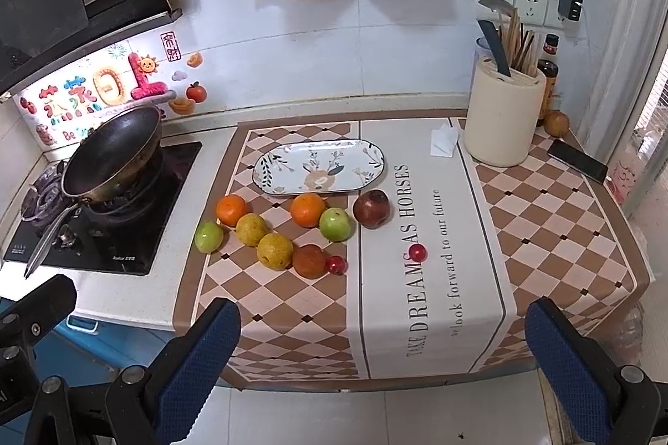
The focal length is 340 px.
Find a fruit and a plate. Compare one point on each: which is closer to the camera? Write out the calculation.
Fruit: at (373, 207), depth ≈ 58.7 cm
Plate: at (349, 164), depth ≈ 72.6 cm
Compare the depths: 58.7 < 72.6
Closer to the camera: fruit
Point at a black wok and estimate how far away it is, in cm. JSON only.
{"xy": [106, 164], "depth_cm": 66.8}
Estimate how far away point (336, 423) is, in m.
1.03
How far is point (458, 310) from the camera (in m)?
0.51
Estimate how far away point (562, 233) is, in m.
0.60
